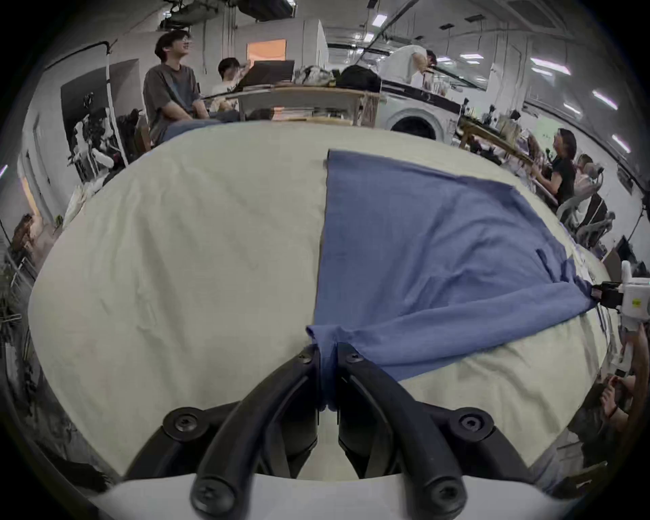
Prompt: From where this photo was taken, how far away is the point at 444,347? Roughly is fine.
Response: around 13 cm

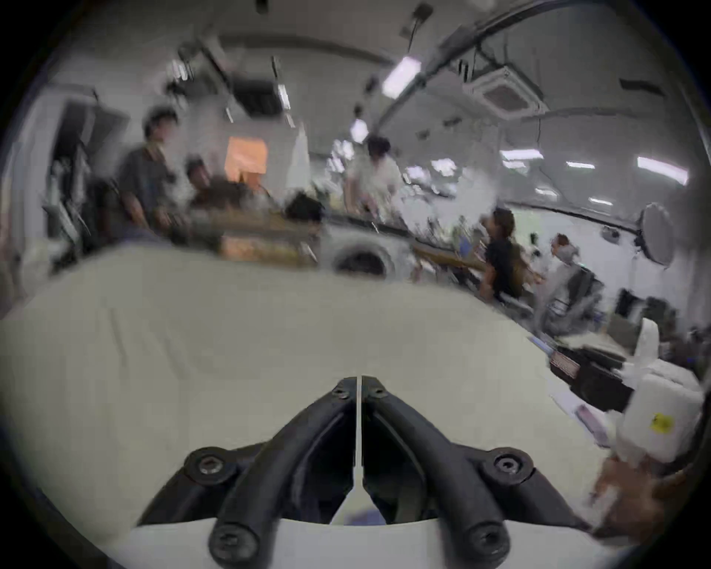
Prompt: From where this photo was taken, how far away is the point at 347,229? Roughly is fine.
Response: around 124 cm

